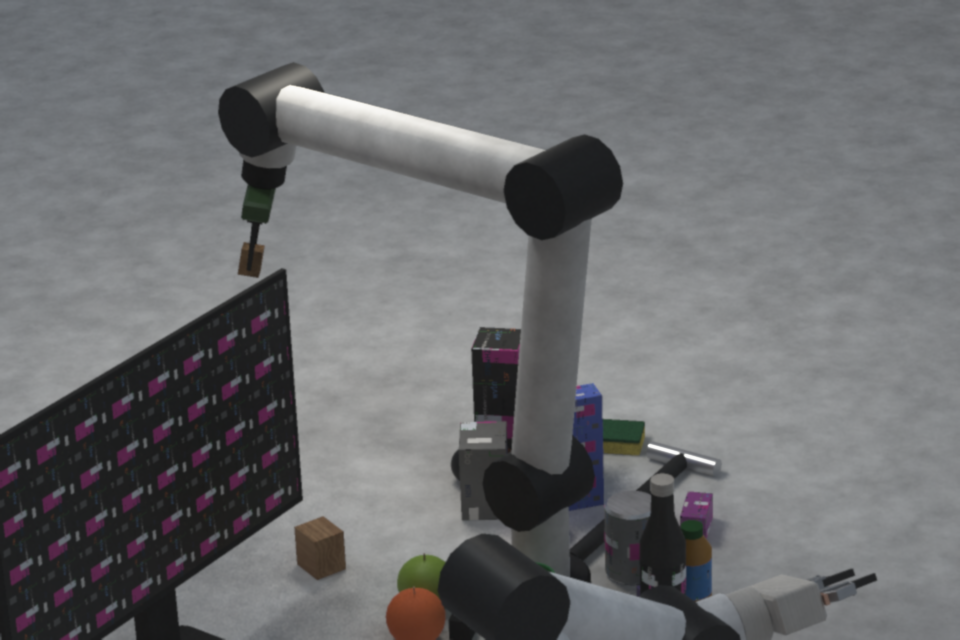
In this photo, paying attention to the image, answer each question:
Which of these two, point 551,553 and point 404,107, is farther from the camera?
point 404,107

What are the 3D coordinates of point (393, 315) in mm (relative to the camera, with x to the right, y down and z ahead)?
(-140, -7, 4591)

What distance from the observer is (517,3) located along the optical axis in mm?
5865

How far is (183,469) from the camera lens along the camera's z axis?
355.9 centimetres

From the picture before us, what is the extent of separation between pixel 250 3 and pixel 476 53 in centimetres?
57.7

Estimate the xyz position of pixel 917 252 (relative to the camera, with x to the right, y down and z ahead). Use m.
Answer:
(0.733, -0.113, 4.734)

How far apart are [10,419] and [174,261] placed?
58.1 cm

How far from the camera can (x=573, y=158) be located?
11.392 feet

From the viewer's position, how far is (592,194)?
347.3 cm

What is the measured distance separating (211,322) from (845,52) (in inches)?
92.12

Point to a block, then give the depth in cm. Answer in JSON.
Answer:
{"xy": [320, 548], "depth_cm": 385.6}

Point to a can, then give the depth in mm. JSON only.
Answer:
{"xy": [625, 534], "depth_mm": 3795}

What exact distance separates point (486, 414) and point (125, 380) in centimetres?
80.1

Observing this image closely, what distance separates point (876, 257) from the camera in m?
4.722

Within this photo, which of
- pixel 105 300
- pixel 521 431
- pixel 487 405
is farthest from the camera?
pixel 105 300

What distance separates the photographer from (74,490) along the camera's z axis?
339.2cm

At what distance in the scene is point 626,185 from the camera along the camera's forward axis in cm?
502.1

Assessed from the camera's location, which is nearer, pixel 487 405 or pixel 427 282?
pixel 487 405

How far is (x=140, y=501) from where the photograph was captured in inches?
137.88
